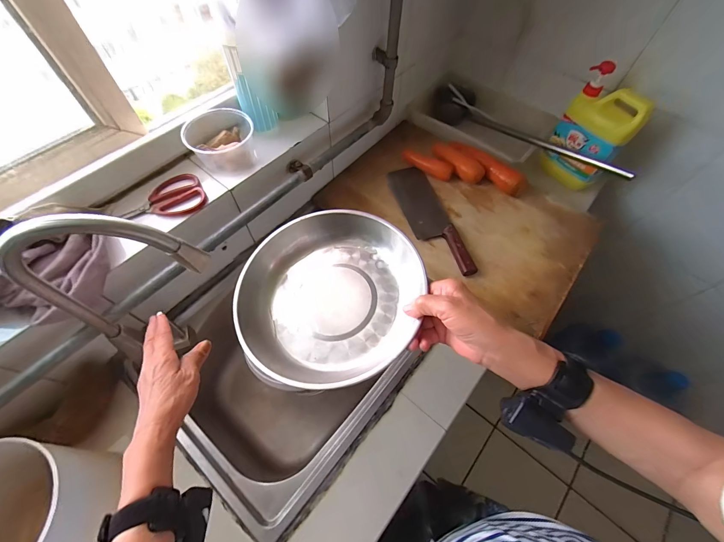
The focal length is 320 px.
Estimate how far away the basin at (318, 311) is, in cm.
43.1
